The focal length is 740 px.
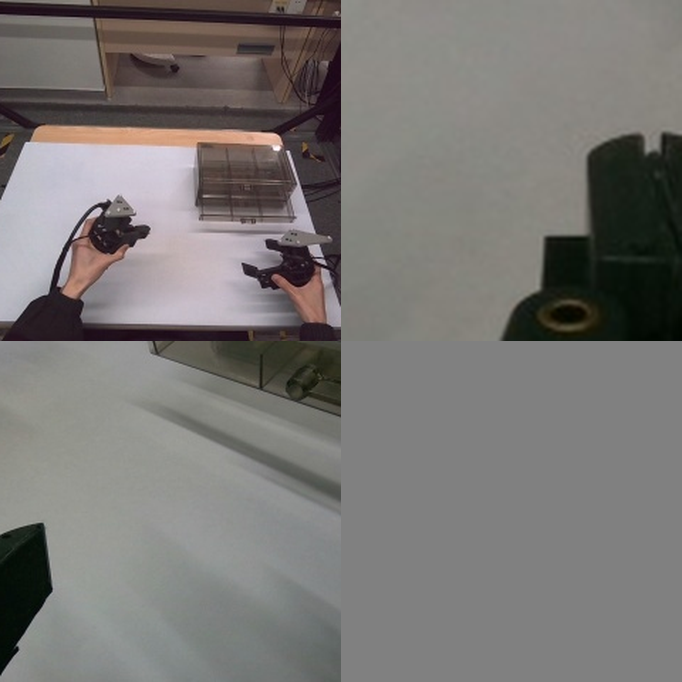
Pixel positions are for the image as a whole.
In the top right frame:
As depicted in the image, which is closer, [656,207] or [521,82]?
[656,207]

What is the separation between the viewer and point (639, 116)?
0.21 m

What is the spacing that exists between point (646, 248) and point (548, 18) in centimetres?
16.2

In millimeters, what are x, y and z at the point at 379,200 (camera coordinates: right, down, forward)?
(-35, 8, 200)

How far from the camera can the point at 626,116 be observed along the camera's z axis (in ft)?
0.71

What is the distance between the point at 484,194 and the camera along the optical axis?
20.1 centimetres

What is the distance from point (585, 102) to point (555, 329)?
0.15 meters

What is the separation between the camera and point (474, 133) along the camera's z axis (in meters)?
0.21

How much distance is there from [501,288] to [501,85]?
63mm

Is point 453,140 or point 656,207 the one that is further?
point 453,140

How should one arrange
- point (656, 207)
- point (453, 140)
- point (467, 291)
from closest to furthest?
1. point (656, 207)
2. point (467, 291)
3. point (453, 140)

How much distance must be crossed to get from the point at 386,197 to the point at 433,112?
30mm

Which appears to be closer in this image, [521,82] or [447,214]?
[447,214]

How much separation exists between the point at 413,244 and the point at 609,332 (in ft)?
0.42

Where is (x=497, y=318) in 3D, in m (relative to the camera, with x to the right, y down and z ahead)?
(-0.003, 0.037, 0.184)

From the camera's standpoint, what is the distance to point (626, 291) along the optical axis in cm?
8.0

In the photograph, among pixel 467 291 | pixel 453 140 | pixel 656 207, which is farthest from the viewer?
pixel 453 140

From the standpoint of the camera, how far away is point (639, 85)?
0.724 feet

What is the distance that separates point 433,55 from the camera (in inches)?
8.83

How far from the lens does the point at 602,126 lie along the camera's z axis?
21.3 centimetres

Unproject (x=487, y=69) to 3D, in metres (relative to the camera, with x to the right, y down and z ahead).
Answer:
(-0.007, -0.031, 0.222)

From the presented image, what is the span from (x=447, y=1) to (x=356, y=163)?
0.209ft

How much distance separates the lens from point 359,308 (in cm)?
18.5
